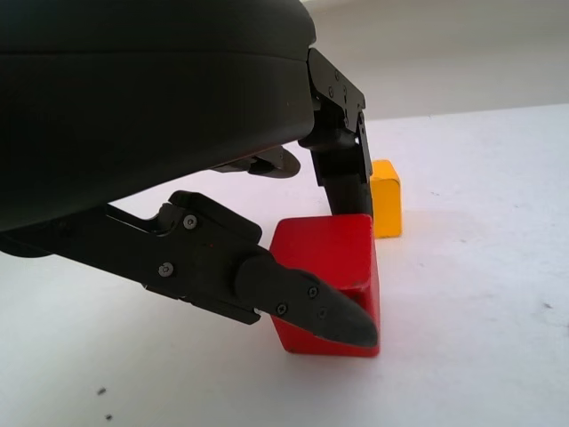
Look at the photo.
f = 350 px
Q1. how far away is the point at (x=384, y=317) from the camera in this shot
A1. 194 millimetres.

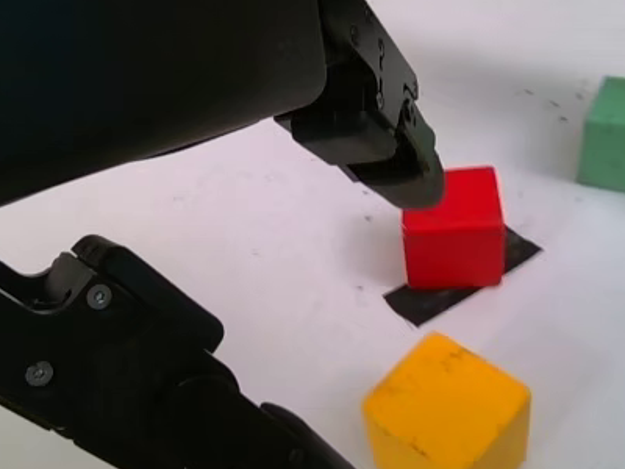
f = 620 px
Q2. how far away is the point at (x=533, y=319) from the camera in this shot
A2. 308 millimetres.

